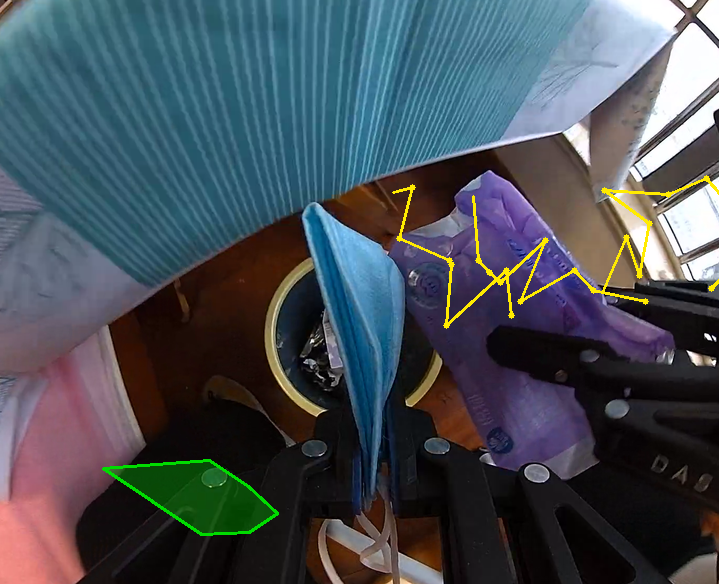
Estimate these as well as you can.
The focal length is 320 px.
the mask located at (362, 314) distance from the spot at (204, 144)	110 millimeters
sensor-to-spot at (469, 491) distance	58 millimeters
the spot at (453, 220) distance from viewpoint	158 millimeters
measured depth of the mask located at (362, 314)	90 millimeters
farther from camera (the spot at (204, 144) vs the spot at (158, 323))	the spot at (158, 323)
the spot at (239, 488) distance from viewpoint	66 millimeters
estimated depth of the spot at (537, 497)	53 millimeters
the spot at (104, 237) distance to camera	128 millimeters
